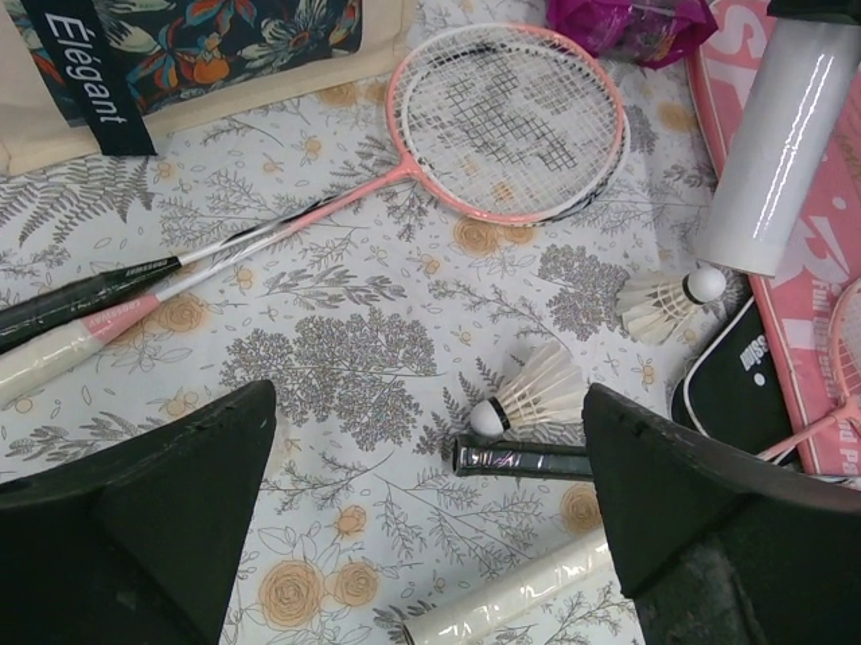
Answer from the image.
Suppose the black racket handle at (34, 316) stays put and the shuttlecock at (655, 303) gets nudged away from it. Seen from the camera, does the shuttlecock slide right or left?
Right
If a crop mistakenly cut the black racket handle at (34, 316) out of the photo, which half was removed, right or left?
Left
If a tool must reach the shuttlecock from the side facing the white handle at (67, 346), is that left or right, from the camera's view?
Left
